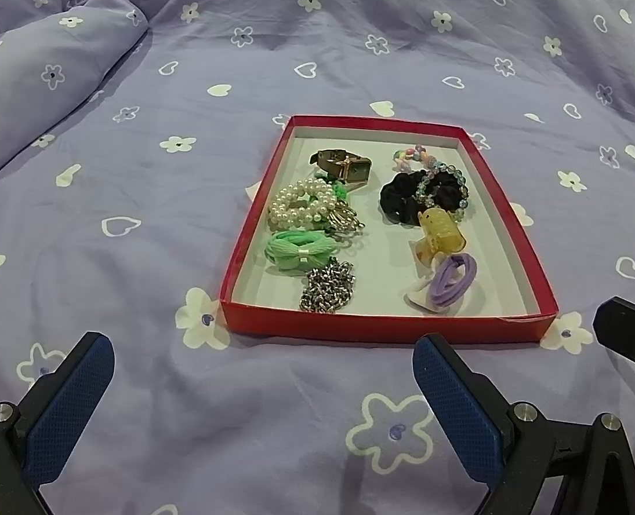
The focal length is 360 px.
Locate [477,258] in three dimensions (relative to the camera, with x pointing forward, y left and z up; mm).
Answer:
(263, -127, -2)

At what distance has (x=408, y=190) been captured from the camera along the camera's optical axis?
0.306m

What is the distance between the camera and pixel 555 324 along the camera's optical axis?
20.5 cm

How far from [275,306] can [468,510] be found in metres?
0.170

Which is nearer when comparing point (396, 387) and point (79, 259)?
point (396, 387)

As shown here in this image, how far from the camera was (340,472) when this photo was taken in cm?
14.6

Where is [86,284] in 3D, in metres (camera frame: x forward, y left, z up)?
(0.231, 0.174, -0.023)

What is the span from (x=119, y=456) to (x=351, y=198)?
0.273 meters

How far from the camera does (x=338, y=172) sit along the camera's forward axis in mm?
323

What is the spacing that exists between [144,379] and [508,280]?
26.0cm

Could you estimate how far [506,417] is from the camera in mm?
71

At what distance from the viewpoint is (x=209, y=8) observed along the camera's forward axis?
0.532 metres

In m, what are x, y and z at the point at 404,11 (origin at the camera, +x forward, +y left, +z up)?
(0.505, -0.169, 0.421)

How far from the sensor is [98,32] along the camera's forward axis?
0.452 metres

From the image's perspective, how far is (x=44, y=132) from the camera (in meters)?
0.403

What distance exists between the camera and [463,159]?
379 millimetres

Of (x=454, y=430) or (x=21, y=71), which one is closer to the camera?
(x=454, y=430)

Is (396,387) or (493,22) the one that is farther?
(493,22)

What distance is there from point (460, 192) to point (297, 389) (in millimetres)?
223

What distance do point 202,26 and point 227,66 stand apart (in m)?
0.133

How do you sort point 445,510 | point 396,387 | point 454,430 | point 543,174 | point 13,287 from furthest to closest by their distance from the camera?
point 543,174 → point 13,287 → point 396,387 → point 445,510 → point 454,430

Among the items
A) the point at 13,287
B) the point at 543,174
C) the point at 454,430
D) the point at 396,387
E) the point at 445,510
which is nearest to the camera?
the point at 454,430

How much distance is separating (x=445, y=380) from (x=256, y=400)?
0.387 ft
